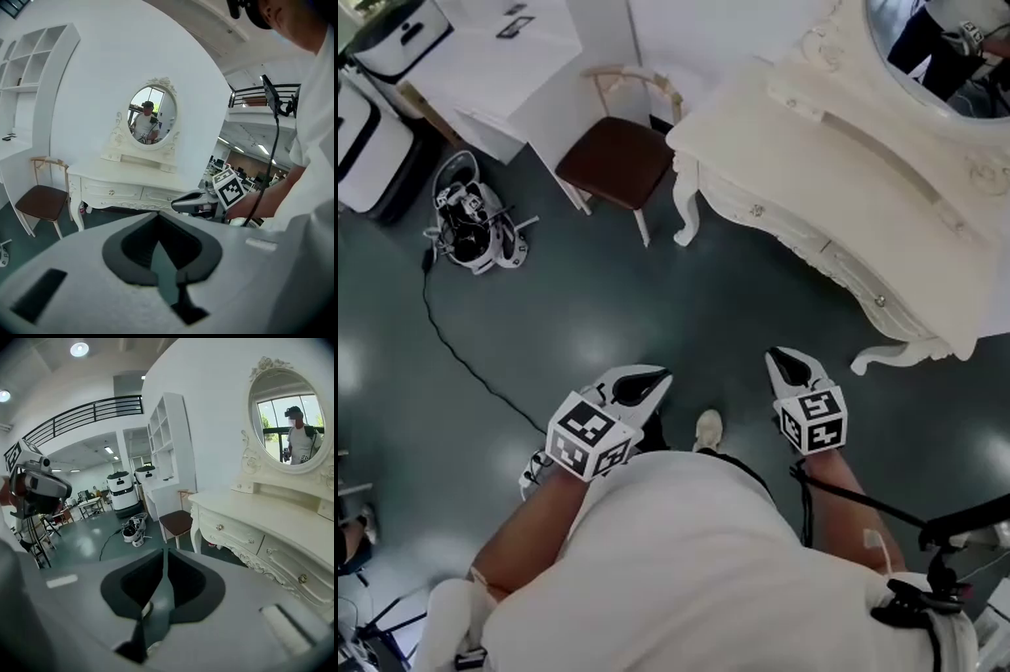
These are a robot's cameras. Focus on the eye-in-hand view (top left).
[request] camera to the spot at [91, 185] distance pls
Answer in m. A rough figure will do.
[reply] 0.53 m.
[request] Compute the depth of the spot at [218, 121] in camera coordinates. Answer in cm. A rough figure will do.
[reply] Roughly 134 cm.
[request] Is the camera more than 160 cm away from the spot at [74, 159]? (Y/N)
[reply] N
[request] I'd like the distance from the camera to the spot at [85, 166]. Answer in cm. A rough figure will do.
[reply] About 59 cm.
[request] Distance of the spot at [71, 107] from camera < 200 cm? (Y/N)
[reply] Y
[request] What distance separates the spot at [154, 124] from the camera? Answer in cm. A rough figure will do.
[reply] 103 cm or so.
